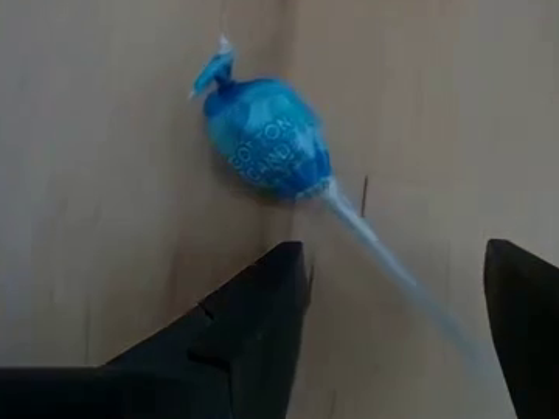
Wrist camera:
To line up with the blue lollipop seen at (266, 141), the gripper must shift left.
